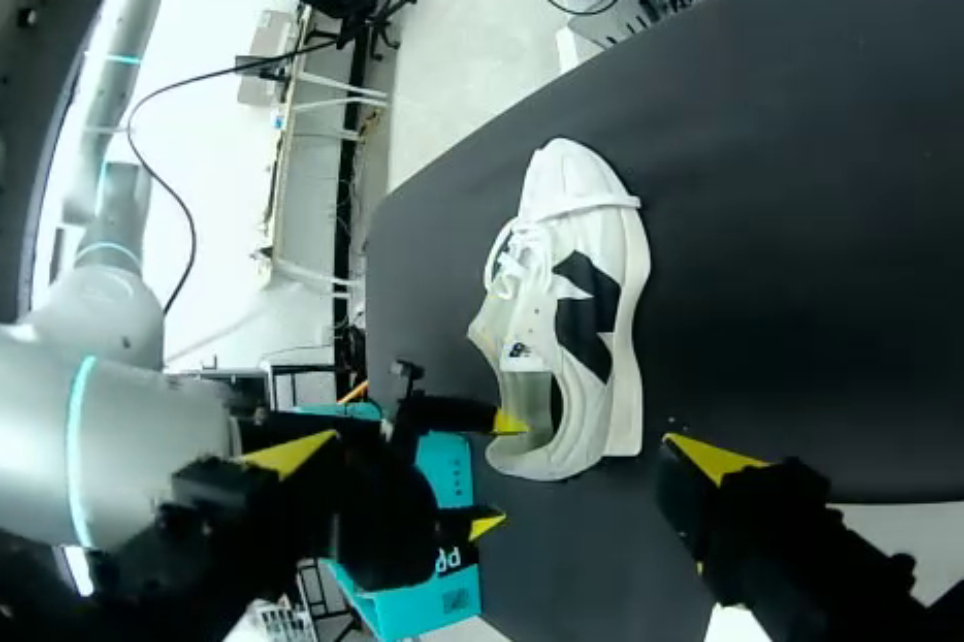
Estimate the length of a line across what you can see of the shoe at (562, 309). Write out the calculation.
True span: about 12.2 cm
Endpoints: (483, 306), (633, 313)
Apparent span = sqrt((633 - 483)^2 + (313 - 306)^2) = 150 px
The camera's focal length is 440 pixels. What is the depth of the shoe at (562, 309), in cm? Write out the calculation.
Depth = focal length * true span / apparent span = 440 * 12.2 / 150 = 35.8 cm
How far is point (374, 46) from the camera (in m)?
3.257
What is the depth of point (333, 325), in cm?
323.5
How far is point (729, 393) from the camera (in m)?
0.278
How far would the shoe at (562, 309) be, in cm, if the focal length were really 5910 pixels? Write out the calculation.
Depth = focal length * true span / apparent span = 5910 * 12.2 / 150 = 480.7 cm
